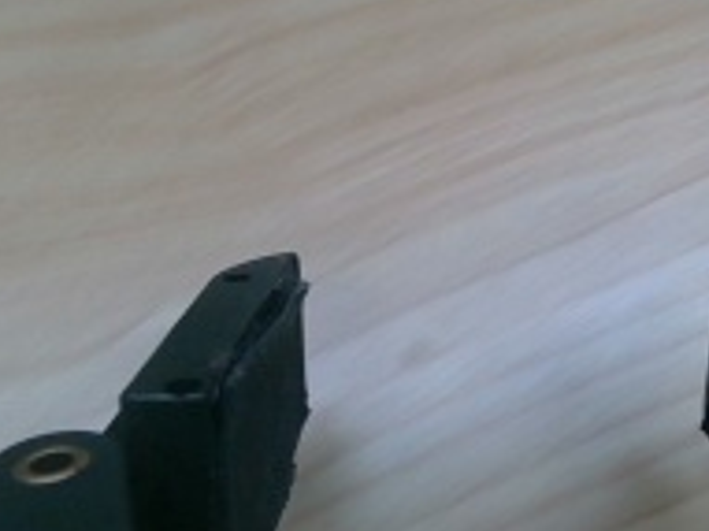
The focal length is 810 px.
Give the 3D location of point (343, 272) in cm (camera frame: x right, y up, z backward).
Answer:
(-0.1, -0.1, -13.0)

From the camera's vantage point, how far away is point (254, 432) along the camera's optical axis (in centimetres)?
7.9

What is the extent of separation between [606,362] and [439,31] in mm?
75

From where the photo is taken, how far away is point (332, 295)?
0.421 ft

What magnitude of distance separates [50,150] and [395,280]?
6.6 centimetres

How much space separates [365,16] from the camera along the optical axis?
16.1 cm

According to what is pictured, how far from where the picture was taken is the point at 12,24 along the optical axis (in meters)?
0.163

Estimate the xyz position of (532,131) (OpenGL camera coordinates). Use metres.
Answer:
(0.032, 0.024, -0.144)

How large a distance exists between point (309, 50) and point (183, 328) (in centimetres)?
8.9

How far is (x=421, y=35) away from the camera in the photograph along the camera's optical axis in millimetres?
157

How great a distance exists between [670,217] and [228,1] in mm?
95

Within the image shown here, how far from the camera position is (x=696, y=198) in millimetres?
135

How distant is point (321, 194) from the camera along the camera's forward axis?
0.138m

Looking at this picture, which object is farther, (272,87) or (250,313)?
(272,87)

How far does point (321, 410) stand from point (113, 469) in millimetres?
55

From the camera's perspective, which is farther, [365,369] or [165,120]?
[165,120]

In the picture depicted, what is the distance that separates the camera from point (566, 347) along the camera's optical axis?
0.122 metres

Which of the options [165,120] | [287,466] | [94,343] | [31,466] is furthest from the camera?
[165,120]

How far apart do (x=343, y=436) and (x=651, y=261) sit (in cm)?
5.8

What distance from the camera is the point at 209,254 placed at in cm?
13.3

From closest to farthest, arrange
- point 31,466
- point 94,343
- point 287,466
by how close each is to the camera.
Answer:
point 31,466, point 287,466, point 94,343

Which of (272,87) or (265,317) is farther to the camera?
(272,87)

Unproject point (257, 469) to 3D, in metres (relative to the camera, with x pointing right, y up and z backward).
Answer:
(-0.009, -0.020, -0.080)
